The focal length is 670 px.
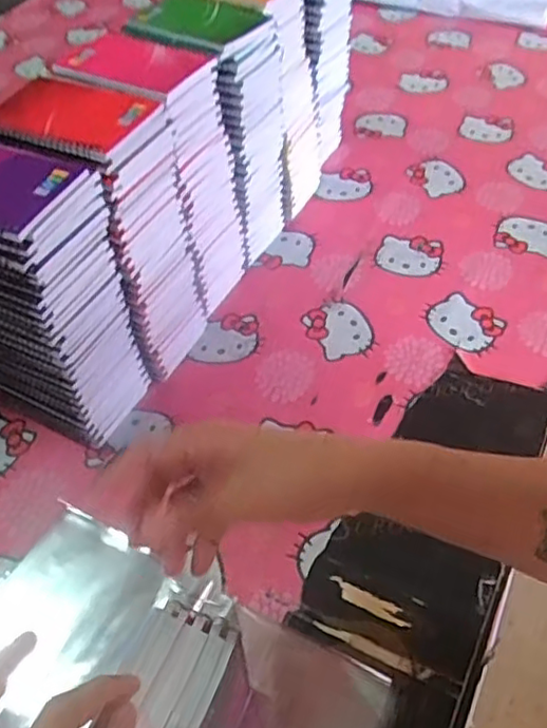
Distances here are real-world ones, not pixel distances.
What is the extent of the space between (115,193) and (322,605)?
375mm

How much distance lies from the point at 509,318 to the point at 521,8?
837mm

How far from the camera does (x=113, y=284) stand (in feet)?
1.94

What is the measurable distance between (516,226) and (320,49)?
0.33 meters

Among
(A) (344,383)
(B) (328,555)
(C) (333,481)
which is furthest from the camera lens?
(A) (344,383)

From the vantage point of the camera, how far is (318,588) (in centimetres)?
56.3

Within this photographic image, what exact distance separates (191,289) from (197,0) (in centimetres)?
30.5

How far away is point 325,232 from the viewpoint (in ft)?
2.81

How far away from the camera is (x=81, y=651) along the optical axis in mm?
532

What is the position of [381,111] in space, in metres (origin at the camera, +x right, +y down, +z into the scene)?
(0.172, -0.401, 1.046)

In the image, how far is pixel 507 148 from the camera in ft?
3.19

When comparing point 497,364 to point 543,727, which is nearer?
point 497,364

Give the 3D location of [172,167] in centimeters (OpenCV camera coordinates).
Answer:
(-9.1, -17.7, 59.6)

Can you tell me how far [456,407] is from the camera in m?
0.68

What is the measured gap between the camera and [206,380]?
0.71 m

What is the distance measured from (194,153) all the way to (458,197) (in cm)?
43.0

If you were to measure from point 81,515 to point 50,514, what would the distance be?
3.0 centimetres

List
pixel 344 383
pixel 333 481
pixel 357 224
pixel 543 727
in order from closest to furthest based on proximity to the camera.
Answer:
pixel 333 481 < pixel 344 383 < pixel 357 224 < pixel 543 727

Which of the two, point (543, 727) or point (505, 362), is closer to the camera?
point (505, 362)

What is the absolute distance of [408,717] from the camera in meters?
0.49

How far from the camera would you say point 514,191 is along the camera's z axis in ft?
2.98

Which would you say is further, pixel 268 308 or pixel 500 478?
pixel 268 308

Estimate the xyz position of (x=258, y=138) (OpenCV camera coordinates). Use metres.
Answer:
(-0.016, -0.243, 0.712)
